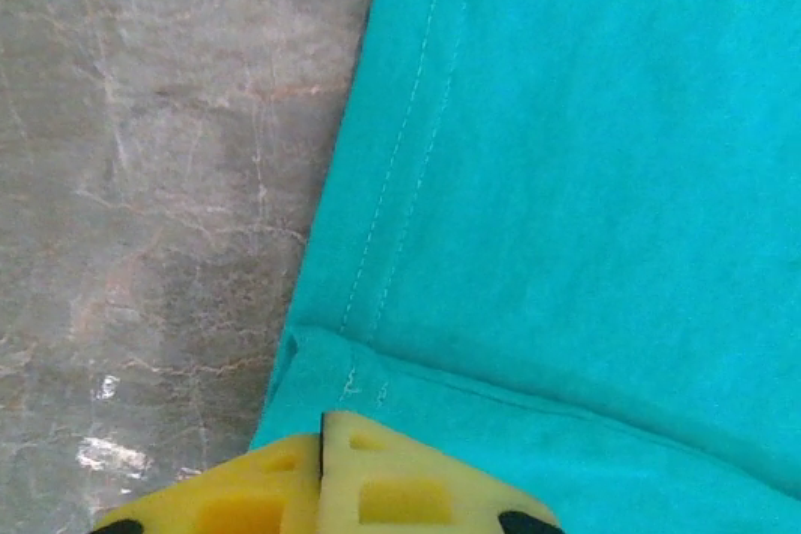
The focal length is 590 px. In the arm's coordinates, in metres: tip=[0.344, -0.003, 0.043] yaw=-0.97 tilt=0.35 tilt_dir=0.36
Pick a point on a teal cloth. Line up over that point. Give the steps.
Teal cloth: pixel (550, 283)
Where the gripper would land: (311, 386)
Error right in the image ≈ 0.049 m
Error up in the image ≈ 0.019 m
Image right, in the arm's axes = (cos(yaw), sin(yaw)) = (cos(-0.97), sin(-0.97)) = (0.565, -0.825)
Image up, in the arm's axes = (-sin(yaw), cos(yaw)) = (0.825, 0.565)
Move = error right * image right + error up * image up = 0.049 * (0.565, -0.825) + 0.019 * (0.825, 0.565) = (0.043, -0.030) m
Target = tip + move = (0.344, -0.003) + (0.043, -0.030) = (0.387, -0.033) m
Distance to move = sqrt(0.043^2 + (-0.030)^2) = 0.052 m
Lined up before moving (within 0.02 m)? 0.052 >= 0.02, so no
